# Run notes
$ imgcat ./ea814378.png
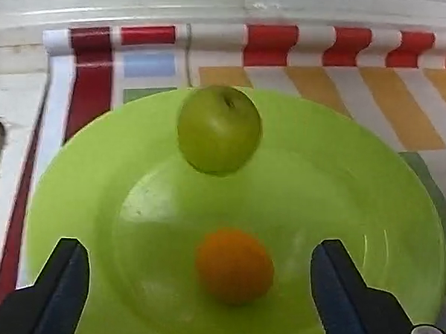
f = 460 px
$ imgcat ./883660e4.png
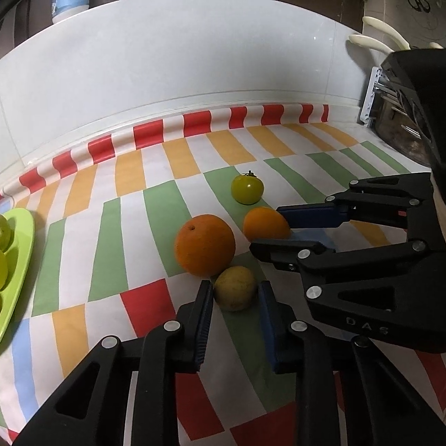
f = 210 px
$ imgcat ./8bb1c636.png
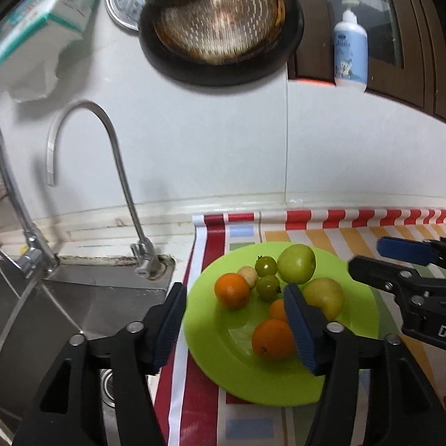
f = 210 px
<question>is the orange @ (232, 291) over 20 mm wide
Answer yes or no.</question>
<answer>Yes.</answer>
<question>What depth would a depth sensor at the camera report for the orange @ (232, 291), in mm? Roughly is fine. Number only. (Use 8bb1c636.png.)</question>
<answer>213</answer>
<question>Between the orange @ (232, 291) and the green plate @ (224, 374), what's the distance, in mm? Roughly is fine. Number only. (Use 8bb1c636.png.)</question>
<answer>86</answer>
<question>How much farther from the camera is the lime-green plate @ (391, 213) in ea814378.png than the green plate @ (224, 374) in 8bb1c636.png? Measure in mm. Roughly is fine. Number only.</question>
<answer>85</answer>
